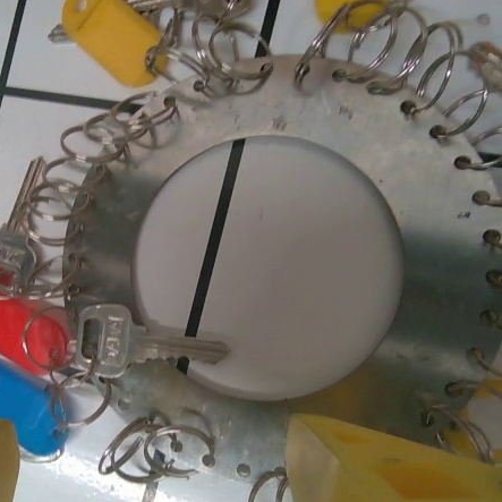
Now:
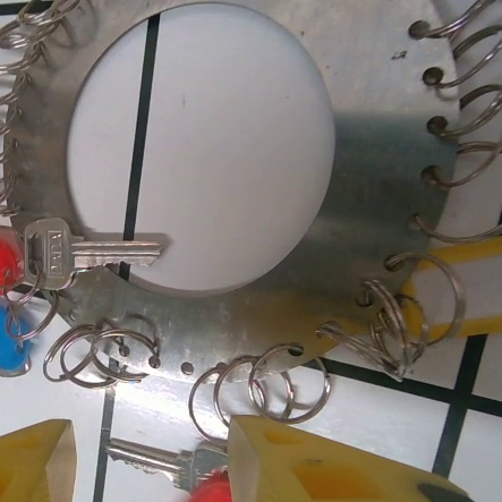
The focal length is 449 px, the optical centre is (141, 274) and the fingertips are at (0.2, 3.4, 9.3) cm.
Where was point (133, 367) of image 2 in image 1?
[183, 463]
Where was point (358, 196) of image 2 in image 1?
[423, 326]
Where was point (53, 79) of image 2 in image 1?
[132, 175]
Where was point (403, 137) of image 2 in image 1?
[466, 282]
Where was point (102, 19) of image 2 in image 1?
[190, 131]
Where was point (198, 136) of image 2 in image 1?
[273, 250]
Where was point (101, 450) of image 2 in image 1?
out of view
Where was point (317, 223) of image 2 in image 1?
[384, 345]
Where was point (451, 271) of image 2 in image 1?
out of view
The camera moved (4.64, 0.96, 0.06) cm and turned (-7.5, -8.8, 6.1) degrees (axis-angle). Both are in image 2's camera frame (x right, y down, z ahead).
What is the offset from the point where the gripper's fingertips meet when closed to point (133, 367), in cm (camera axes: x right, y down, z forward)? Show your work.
Match in image 1: (183, 463)
Lens distortion: small
Without the rotation = (183, 463) rotated by (7.5, 8.8, -6.1) degrees = (267, 392)
Shift in x = 267 − 133 = 134 px
Pixels from centre = 267 − 141 = 126 px
Depth = (focal length × move right − pixels from centre × move ahead) / shift = (449 × 4.64 − 126 × 0.06) / 134 = (2083.36 − 7.56) / 134 = 2075.8 / 134 = 15.5 cm
Right of the camera = (x − centre x) × depth / focal length = (133 − 141) × 15.5 / 449 = -0.3 cm
Down from the camera = (y − centre y) × depth / focal length = (367 − 274) × 15.5 / 449 = 3.2 cm
Offset = (right, down, depth) − fingertips = (-0.3, 3.2, 15.5) − (0.2, 3.4, 9.3) = (-0.5, -0.2, 6.2) cm
Between the fingers? no
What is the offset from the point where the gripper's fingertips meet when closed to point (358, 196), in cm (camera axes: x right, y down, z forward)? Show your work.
Match in image 1: (423, 326)
Lens distortion: small
Without the rotation = (423, 326) rotated by (7.5, 8.8, -6.1) degrees = (531, 232)
Shift in x = 531 − 358 = 173 px
Pixels from centre = 531 − 141 = 390 px
Depth = (focal length × move right − pixels from centre × move ahead) / shift = (449 × 4.64 − 390 × 0.06) / 173 = (2083.36 − 23.4) / 173 = 2059.96 / 173 = 11.9 cm
Right of the camera = (x − centre x) × depth / focal length = (358 − 141) × 11.9 / 449 = 5.8 cm
Down from the camera = (y − centre y) × depth / focal length = (196 − 274) × 11.9 / 449 = -2.1 cm
Offset = (right, down, depth) − fingertips = (5.8, -2.1, 11.9) − (0.2, 3.4, 9.3) = (5.6, -5.5, 2.6) cm
Between the fingers? no
